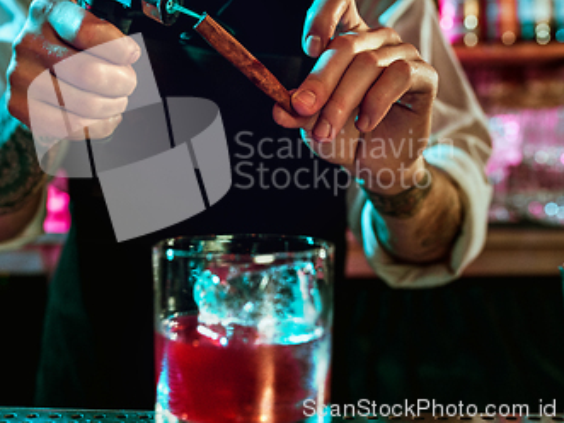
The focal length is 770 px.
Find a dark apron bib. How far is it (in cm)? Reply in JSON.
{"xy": [123, 268], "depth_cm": 78.3}
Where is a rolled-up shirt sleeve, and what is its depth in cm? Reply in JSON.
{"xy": [452, 104], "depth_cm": 77.7}
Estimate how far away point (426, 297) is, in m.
1.170
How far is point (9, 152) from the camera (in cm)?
64.6
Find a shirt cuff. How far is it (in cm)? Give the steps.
Pixel: (464, 239)
Endpoints: (380, 277), (484, 176)
Size in pixels = √((484 - 380)² + (277 - 176)²) = 145 px
True size ≈ 13.7 cm
Distance from the camera = focal length · true size / size in pixels = 770 · 13.7 / 145 = 72.8 cm
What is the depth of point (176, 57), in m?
0.737
